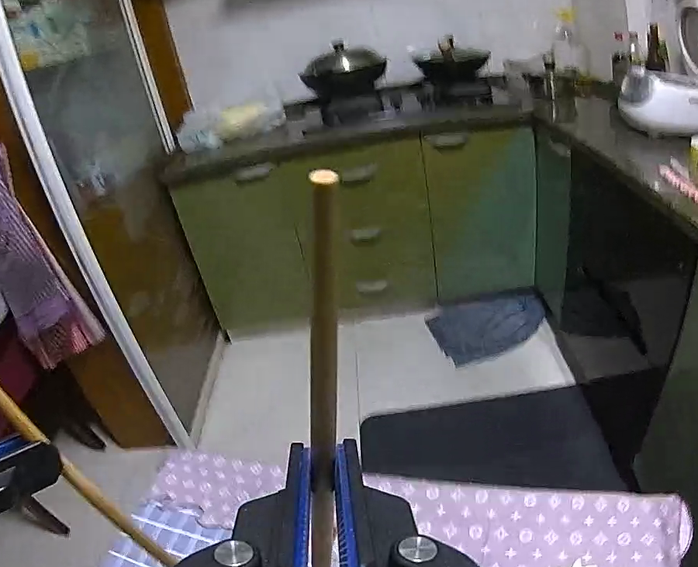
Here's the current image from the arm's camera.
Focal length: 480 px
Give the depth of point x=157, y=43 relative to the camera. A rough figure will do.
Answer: 65 inches
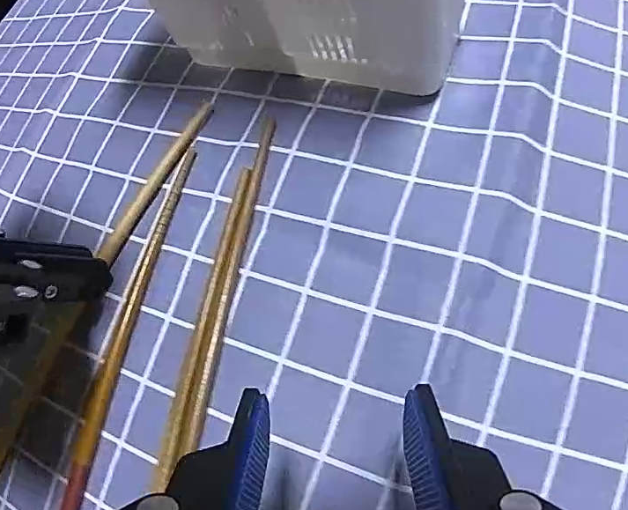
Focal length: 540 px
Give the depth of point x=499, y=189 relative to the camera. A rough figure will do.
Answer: 8 inches
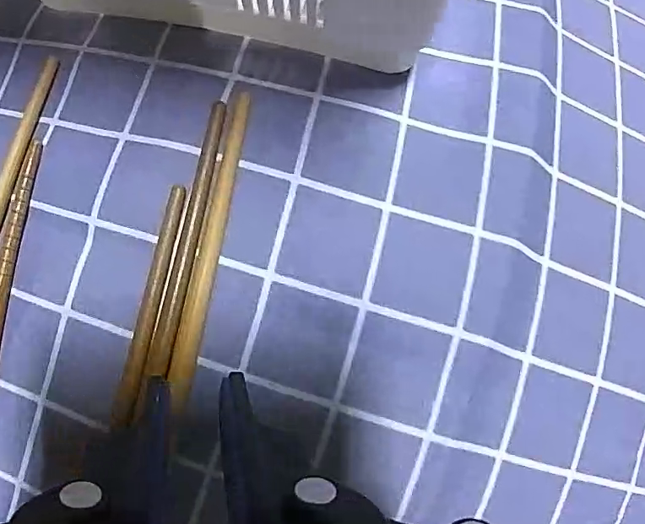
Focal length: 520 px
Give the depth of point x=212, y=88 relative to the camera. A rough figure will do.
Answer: 6 inches
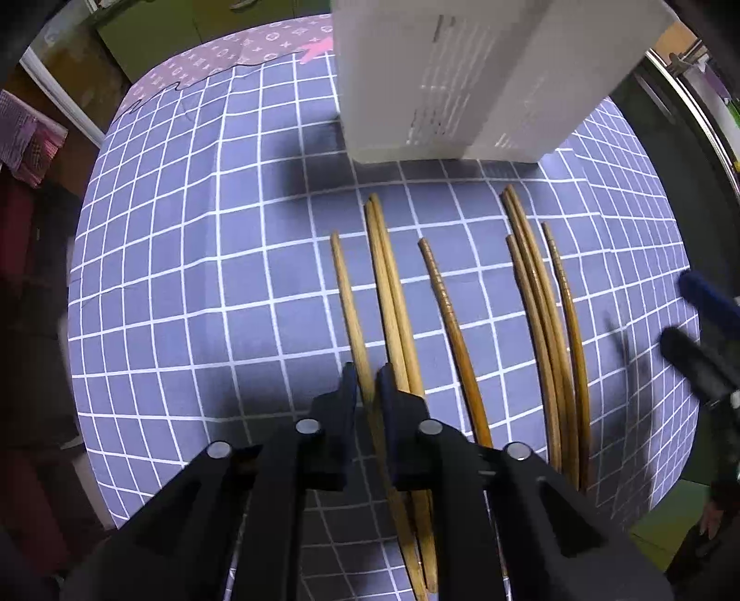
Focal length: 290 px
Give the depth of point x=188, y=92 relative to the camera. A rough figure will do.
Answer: 6 inches
